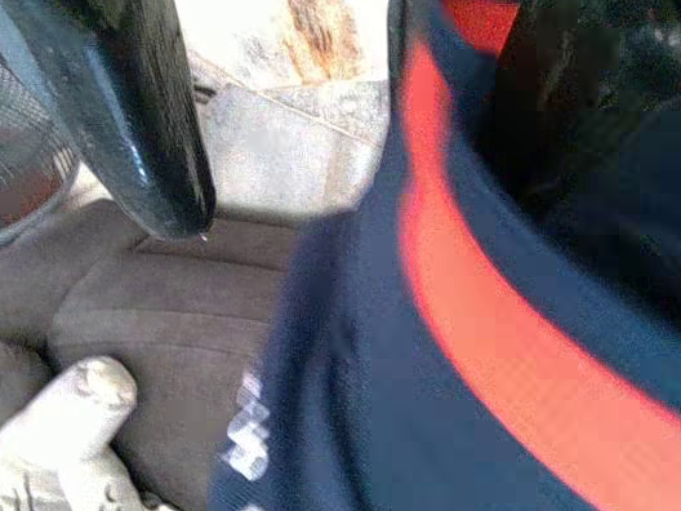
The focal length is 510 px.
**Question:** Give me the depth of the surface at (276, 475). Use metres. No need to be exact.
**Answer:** Depth: 0.12 m.

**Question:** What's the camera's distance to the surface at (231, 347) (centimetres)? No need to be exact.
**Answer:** Close to 56 cm.

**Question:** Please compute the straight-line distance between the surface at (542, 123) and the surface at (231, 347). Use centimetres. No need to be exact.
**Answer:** approx 52 cm

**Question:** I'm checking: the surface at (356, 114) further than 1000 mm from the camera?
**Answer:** no

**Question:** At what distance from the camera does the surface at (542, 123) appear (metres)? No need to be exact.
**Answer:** About 0.07 m from the camera.

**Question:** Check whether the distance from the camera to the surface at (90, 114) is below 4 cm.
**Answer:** no

